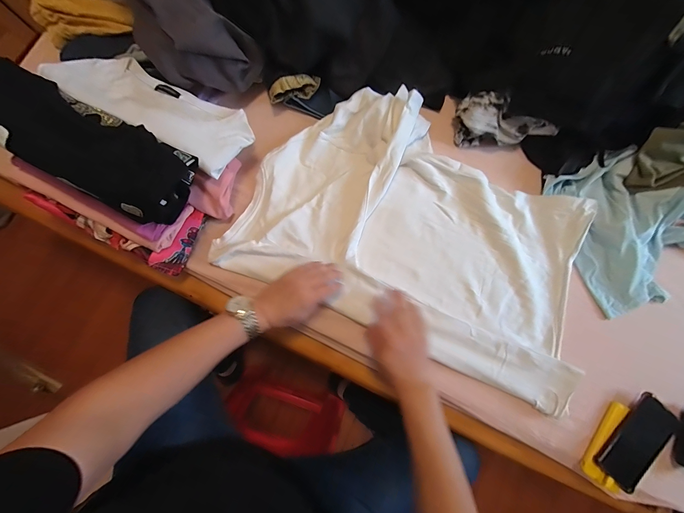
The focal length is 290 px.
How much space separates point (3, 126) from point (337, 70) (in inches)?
22.47

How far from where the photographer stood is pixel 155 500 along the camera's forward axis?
0.368 meters

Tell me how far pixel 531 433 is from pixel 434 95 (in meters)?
0.695

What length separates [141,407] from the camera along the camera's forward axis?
13.43 inches

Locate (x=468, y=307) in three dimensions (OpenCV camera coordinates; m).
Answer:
(0.247, 0.099, 0.564)

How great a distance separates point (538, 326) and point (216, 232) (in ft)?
2.185

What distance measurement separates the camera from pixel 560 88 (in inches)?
20.84

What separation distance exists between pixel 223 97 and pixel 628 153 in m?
0.860

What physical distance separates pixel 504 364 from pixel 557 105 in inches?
19.48

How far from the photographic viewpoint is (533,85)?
0.550 m

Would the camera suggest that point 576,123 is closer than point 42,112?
No

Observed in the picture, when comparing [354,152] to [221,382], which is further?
[221,382]

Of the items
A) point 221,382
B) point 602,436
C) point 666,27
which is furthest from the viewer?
point 221,382

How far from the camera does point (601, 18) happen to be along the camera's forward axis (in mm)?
466

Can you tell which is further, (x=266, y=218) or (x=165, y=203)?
(x=266, y=218)

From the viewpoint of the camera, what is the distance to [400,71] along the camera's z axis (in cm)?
61.9

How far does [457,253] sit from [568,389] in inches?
11.84

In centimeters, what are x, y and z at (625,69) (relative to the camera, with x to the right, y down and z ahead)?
(47.2, -31.0, 48.2)

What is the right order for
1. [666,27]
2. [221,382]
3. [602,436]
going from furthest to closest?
1. [221,382]
2. [602,436]
3. [666,27]

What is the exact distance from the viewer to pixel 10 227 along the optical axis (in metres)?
1.076

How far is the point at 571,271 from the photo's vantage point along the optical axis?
58.2 cm

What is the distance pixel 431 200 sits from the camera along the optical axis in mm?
607

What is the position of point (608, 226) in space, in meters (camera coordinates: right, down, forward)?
(0.515, -0.059, 0.559)
